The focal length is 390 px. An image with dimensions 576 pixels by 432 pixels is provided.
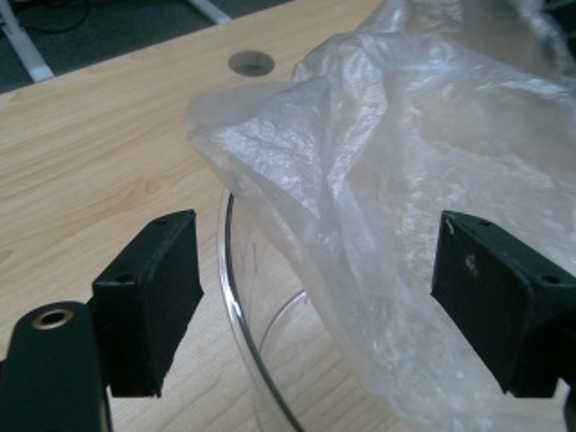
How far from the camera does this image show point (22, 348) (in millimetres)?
56

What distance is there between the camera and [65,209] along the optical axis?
287 millimetres

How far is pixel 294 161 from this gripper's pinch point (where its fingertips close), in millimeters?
27

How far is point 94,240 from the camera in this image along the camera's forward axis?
27.4 centimetres

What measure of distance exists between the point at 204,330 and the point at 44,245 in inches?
5.14

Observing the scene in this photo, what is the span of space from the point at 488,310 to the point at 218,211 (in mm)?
242

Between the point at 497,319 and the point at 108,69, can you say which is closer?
the point at 497,319

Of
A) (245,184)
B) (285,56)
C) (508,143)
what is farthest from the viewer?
(285,56)

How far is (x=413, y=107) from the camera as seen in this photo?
158 mm

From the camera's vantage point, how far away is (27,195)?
29.1 centimetres

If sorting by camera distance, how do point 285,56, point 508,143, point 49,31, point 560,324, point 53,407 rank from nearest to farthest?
point 53,407
point 560,324
point 508,143
point 285,56
point 49,31

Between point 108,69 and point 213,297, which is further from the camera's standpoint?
point 108,69

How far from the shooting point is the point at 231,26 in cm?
46.3

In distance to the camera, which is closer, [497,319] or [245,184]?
[497,319]

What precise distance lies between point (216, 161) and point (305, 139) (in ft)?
0.10

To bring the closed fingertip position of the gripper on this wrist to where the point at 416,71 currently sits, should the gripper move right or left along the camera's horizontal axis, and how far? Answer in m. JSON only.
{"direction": "right", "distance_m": 0.047}

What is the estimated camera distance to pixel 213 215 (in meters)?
0.30

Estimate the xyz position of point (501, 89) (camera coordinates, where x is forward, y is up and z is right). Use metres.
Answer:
(0.162, 0.052, 0.088)

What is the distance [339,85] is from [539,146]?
0.287ft

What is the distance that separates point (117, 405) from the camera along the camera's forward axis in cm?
21.4

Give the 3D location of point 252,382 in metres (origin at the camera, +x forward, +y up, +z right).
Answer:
(0.227, -0.097, -0.021)

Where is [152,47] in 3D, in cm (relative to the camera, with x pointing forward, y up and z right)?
(42.1, 18.4, -14.8)

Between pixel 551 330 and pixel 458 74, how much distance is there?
127mm

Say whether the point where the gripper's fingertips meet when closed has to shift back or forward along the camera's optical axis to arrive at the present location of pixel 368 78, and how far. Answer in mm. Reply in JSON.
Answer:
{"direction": "forward", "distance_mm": 44}

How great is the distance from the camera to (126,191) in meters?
0.30

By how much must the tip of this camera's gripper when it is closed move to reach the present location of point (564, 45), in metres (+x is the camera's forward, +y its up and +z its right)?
(0.013, 0.062, 0.081)

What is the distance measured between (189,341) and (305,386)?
7.5cm
